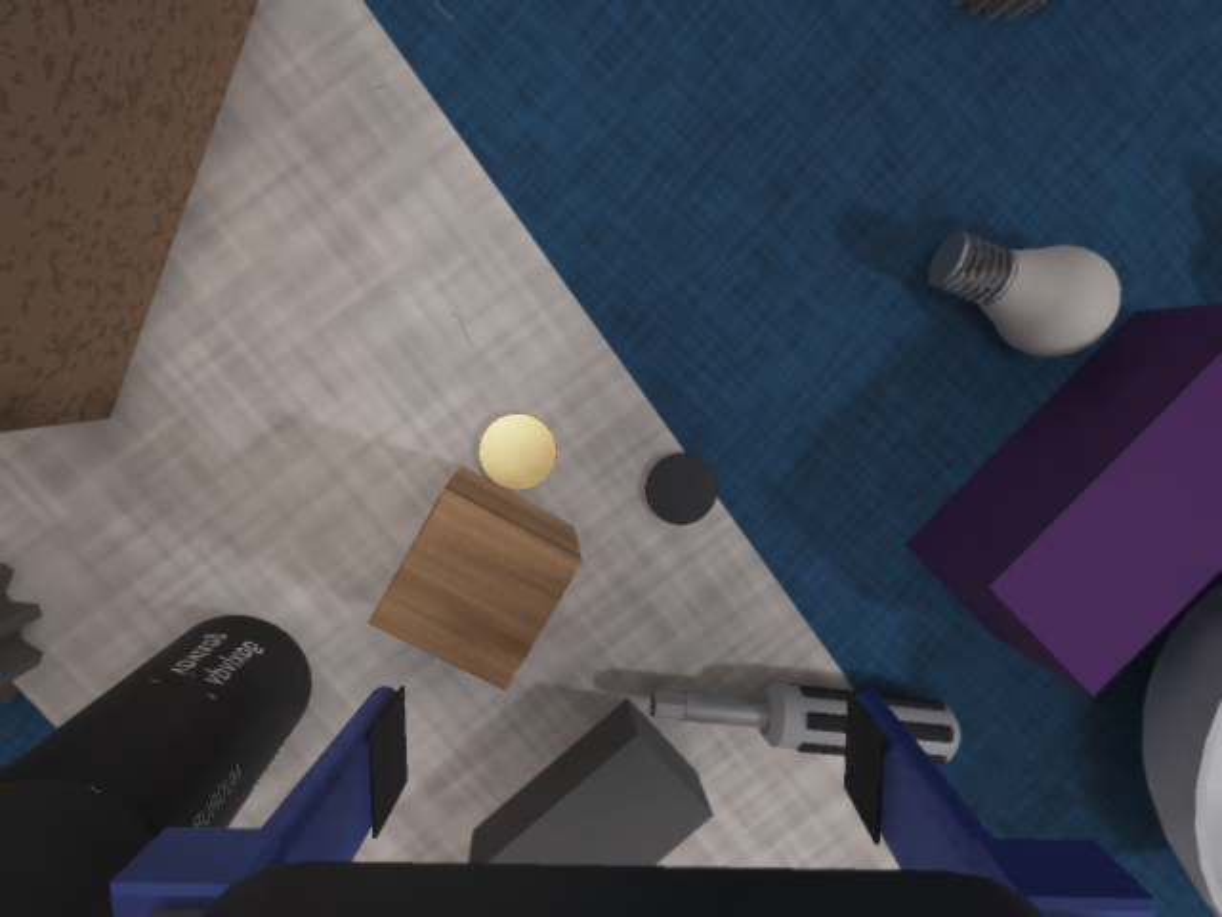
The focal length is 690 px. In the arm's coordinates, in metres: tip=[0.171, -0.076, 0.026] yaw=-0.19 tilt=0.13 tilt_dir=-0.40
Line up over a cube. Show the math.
Cube: pixel (480, 579)
Going straight down, the gripper lands at: (600, 631)
Offset right in the image ≈ -0.034 m
Offset up in the image ≈ 0.031 m
Image right, in the arm's axes = (cos(yaw), sin(yaw)) = (cos(-0.19), sin(-0.19)) = (0.982, -0.189)
Image up, in the arm's axes = (-sin(yaw), cos(yaw)) = (0.189, 0.982)
Move = offset right × image right + offset up × image up = -0.034 × (0.982, -0.189) + 0.031 × (0.189, 0.982) = (-0.028, 0.037) m
Goal = tip + move = (0.171, -0.076) + (-0.028, 0.037) = (0.143, -0.039) m
Distance to move = √((-0.028)² + 0.037²) = 0.046 m
Lined up already (within 0.02 m)? 0.046 ≥ 0.02, so no
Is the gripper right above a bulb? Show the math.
Bulb: pixel (1032, 291)
Going straight down, the gripper lands at: (600, 631)
Offset right in the image ≈ 0.120 m
Offset up in the image ≈ 0.105 m
Image right, in the arm's axes = (cos(yaw), sin(yaw)) = (cos(-0.19), sin(-0.19)) = (0.982, -0.189)
Image up, in the arm's axes = (-sin(yaw), cos(yaw)) = (0.189, 0.982)
Move = offset right × image right + offset up × image up = 0.120 × (0.982, -0.189) + 0.105 × (0.189, 0.982) = (0.138, 0.080) m
Goal = tip + move = (0.171, -0.076) + (0.138, 0.080) = (0.309, 0.004) m
Distance to move = √(0.138² + 0.080²) = 0.160 m
Lined up (within 0.02 m)? 0.160 ≥ 0.02, so no
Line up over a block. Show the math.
Block: pixel (600, 801)
Going straight down, the gripper lands at: (600, 631)
Offset right in the image ≈ -0.002 m
Offset up in the image ≈ -0.043 m
Image right, in the arm's axes = (cos(yaw), sin(yaw)) = (cos(-0.19), sin(-0.19)) = (0.982, -0.189)
Image up, in the arm's axes = (-sin(yaw), cos(yaw)) = (0.189, 0.982)
Move = offset right × image right + offset up × image up = -0.002 × (0.982, -0.189) + (-0.043) × (0.189, 0.982) = (-0.010, -0.042) m
Goal = tip + move = (0.171, -0.076) + (-0.010, -0.042) = (0.161, -0.118) m
Distance to move = √((-0.010)² + (-0.042)²) = 0.043 m
Lined up already (within 0.02 m)? 0.043 ≥ 0.02, so no
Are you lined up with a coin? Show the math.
Coin: pixel (680, 490)
Going straight down, the gripper lands at: (600, 631)
Offset right in the image ≈ 0.026 m
Offset up in the image ≈ 0.047 m
Image right, in the arm's axes = (cos(yaw), sin(yaw)) = (cos(-0.19), sin(-0.19)) = (0.982, -0.189)
Image up, in the arm's axes = (-sin(yaw), cos(yaw)) = (0.189, 0.982)
Move = offset right × image right + offset up × image up = 0.026 × (0.982, -0.189) + 0.047 × (0.189, 0.982) = (0.034, 0.041) m
Goal = tip + move = (0.171, -0.076) + (0.034, 0.041) = (0.205, -0.035) m
Distance to move = √(0.034² + 0.041²) = 0.053 m
Lined up (within 0.02 m)? 0.053 ≥ 0.02, so no
